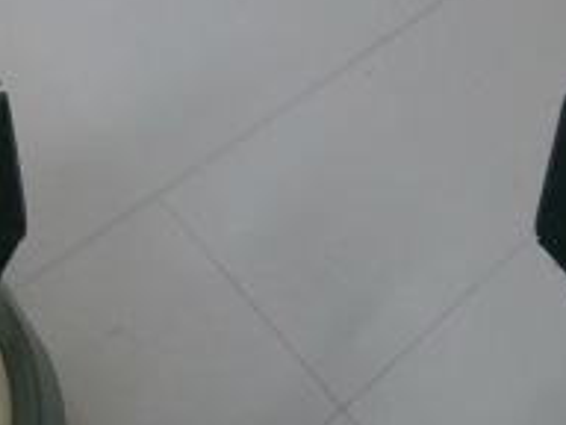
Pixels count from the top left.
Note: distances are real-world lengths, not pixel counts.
From the point at (281,249) to the point at (196,213) it is 3.1 cm.
Depth-wise, of the point at (125,10) and the point at (308,175), the nearer is the point at (308,175).
The distance between the camera and the point at (175,48) comes out to 25.1 cm.
Relative to the camera, the point at (196,213) sits at a depth of 21.6 cm.
From where the picture was taken, the point at (193,110) is about 23.6 cm away.
The scene depth at the point at (66,119) is 23.2 cm.
The point at (281,249) lies at roughly 21.1 cm from the camera.
